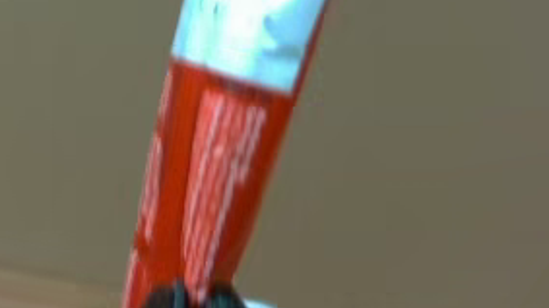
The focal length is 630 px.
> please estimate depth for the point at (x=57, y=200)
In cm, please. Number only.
51.3
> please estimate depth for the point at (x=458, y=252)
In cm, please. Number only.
45.9
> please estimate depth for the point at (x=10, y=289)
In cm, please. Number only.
54.6
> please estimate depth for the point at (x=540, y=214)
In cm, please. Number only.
43.2
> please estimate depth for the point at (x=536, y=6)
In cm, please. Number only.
36.3
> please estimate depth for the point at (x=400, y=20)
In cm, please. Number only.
38.2
